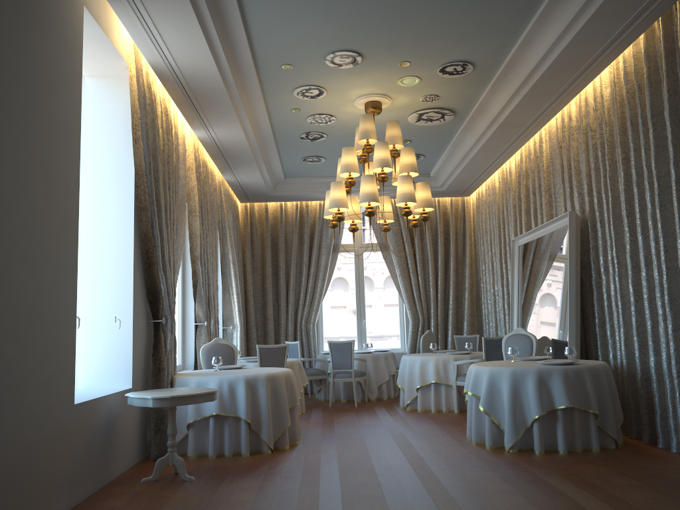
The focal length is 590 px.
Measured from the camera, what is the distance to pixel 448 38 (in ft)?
20.7

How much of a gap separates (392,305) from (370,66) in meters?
13.1

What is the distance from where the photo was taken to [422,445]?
6.36 m

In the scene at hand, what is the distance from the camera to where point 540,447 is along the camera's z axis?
5.77 m

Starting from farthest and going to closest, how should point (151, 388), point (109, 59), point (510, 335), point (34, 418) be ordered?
point (510, 335) > point (151, 388) > point (109, 59) > point (34, 418)

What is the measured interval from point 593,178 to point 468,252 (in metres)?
5.51

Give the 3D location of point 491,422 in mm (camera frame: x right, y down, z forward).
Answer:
(1580, 1746, 6133)

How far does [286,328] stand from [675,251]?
8.09 m

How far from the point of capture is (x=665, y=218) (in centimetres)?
569

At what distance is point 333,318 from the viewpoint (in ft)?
63.0

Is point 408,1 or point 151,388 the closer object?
point 408,1

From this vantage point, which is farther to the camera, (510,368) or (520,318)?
(520,318)

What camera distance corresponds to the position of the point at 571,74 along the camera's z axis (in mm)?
6693

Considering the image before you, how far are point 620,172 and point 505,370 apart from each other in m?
2.53

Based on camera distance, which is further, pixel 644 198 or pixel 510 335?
pixel 510 335

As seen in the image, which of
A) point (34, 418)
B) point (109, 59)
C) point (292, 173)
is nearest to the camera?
point (34, 418)

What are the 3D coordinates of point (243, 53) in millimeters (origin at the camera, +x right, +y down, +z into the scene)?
(-1044, -2177, 6362)

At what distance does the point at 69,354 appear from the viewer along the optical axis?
176 inches

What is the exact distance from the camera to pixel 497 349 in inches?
335

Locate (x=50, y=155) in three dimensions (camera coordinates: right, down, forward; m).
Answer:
(-2.10, -0.72, 4.27)

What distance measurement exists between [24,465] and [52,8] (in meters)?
3.25

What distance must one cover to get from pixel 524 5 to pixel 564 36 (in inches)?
22.2

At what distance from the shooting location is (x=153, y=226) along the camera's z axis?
6.30 meters
